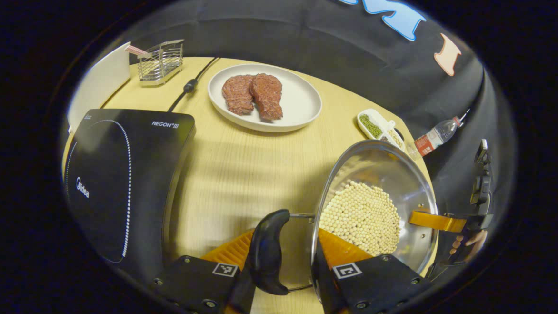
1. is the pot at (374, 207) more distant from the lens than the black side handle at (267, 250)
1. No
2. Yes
2. Yes
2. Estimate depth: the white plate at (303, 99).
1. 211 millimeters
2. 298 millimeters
2. 298 millimeters
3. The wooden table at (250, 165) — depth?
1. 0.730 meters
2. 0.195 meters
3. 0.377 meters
2. 0.195 meters
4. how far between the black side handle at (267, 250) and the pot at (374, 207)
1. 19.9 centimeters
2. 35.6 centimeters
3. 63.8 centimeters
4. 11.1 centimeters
1. 19.9 centimeters
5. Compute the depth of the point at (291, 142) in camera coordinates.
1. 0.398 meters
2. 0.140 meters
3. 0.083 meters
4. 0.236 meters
4. 0.236 meters
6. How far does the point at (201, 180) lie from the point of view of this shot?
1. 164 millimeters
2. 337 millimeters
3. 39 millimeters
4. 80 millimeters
1. 164 millimeters
